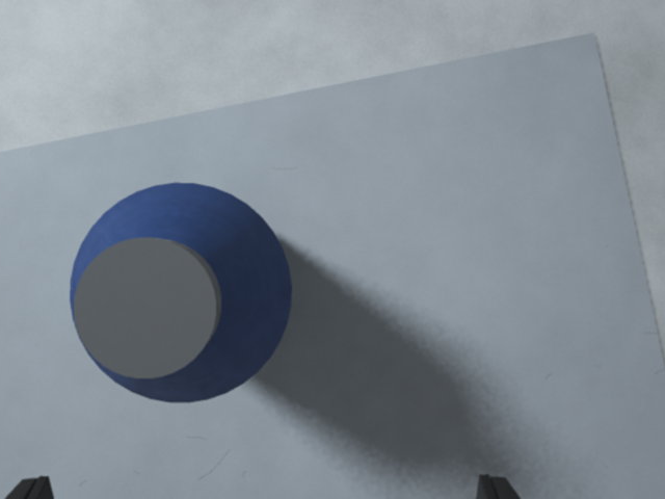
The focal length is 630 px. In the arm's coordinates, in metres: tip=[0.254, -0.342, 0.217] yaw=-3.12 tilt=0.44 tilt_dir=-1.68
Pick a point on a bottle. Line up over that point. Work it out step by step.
Bottle: pixel (177, 293)
Where the gripper would land: (271, 346)
Error right in the picture ≈ -0.019 m
Error up in the picture ≈ 0.036 m
Picture right, in the arm's axes = (cos(yaw), sin(yaw)) = (cos(-3.12), sin(-3.12)) = (-1.000, -0.022)
Picture up, in the arm's axes = (-sin(yaw), cos(yaw)) = (0.022, -1.000)
Move = error right × picture right + error up × picture up = -0.019 × (-1.000, -0.022) + 0.036 × (0.022, -1.000) = (0.020, -0.036) m
Target = tip + move = (0.254, -0.342) + (0.020, -0.036) = (0.274, -0.378) m
Length of the move = √(0.020² + (-0.036)²) = 0.041 m
Already lined up (within 0.02 m)? 0.041 ≥ 0.02, so no
